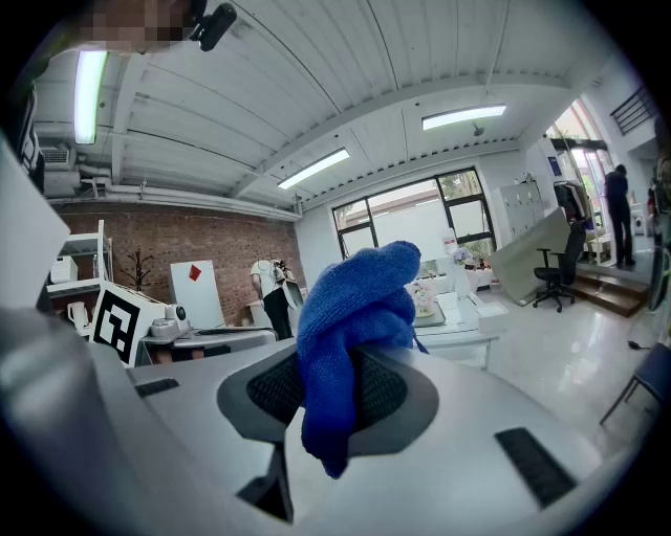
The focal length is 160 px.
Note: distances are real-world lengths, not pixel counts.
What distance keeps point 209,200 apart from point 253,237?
1.213 m

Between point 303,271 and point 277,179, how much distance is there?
2553 millimetres

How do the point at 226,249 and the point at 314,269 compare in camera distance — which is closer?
the point at 226,249

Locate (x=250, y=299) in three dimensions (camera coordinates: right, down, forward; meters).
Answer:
(-1.643, 0.704, 2.839)

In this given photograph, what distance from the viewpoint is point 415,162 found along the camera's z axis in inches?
107.59

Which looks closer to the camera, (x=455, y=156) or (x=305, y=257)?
(x=455, y=156)

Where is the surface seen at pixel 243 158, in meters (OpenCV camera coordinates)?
(-1.333, -1.557, 1.893)

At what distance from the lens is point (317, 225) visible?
4.122 m

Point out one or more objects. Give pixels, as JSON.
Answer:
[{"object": "cloth", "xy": [351, 303]}]

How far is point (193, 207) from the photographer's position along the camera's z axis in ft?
6.672

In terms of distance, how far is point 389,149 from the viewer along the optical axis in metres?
2.351

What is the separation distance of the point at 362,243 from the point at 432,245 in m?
1.658

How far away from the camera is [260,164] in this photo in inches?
83.74

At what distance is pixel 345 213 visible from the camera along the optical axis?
402.7 cm

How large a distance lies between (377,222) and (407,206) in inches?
30.78

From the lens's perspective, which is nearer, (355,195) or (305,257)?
(355,195)

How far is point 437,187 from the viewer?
2.919 meters

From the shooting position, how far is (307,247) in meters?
4.330
